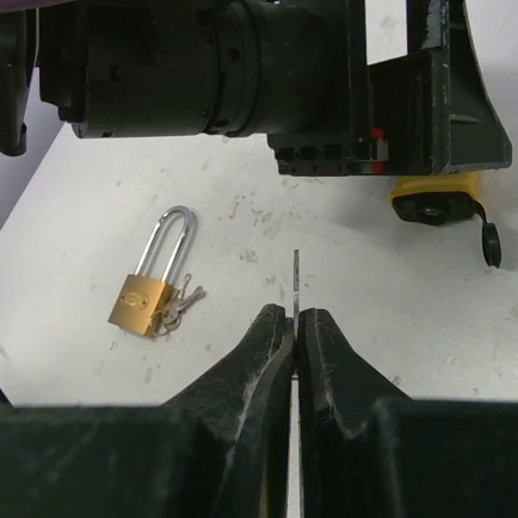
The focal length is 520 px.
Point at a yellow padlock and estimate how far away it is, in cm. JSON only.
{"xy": [146, 294], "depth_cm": 42.6}
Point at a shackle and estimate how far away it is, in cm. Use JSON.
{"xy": [177, 210], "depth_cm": 46.1}
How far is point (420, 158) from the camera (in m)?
0.220
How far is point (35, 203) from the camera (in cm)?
66.3
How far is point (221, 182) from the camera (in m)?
0.452
